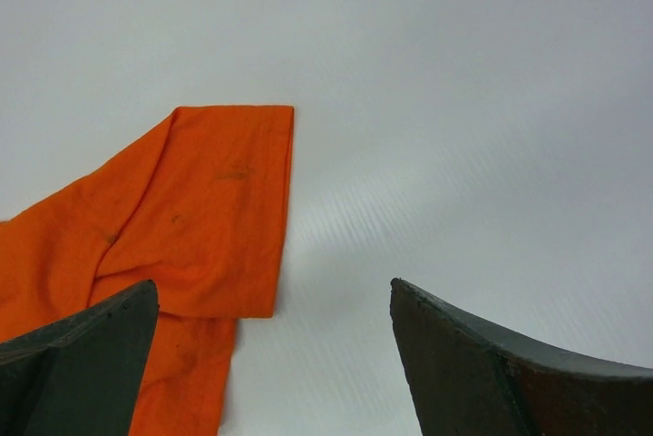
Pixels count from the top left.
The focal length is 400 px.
Verify: TCP axis passes within 4.8 cm of the orange cloth near <170, 218>.
Answer:
No
The orange cloth near <170, 218>: still ahead of the fingertips after they advance 20 cm in the direction they face?
Answer:
No
